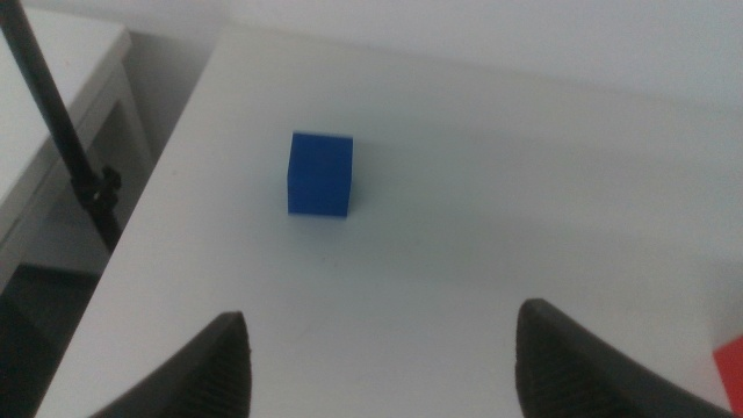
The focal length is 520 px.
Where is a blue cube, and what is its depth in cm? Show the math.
Location: (320, 158)
Edges: (317, 213), (322, 135)
Span in pixels = √((322 − 317)² + (213 − 135)²) = 78 px
Physical span ≈ 6.5 cm
Distance from the camera = focal length × physical span / span in pixels = 520 × 6.5 / 78 = 43.3 cm
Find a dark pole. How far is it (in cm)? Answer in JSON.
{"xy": [94, 189], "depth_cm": 49.8}
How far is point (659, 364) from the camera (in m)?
0.391
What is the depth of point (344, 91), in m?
0.548
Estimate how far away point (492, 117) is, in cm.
54.8
